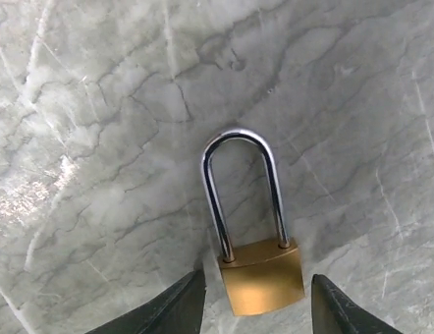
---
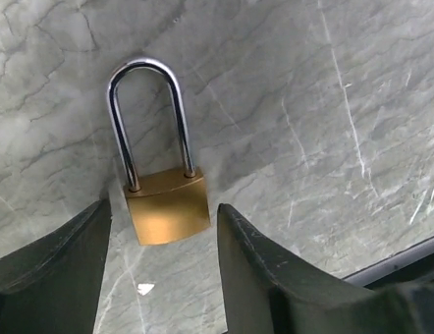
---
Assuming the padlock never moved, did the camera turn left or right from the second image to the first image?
Left.
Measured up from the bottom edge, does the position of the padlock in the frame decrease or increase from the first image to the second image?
Increase.
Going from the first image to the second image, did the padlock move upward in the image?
Yes.
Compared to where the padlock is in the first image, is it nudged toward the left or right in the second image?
Left.
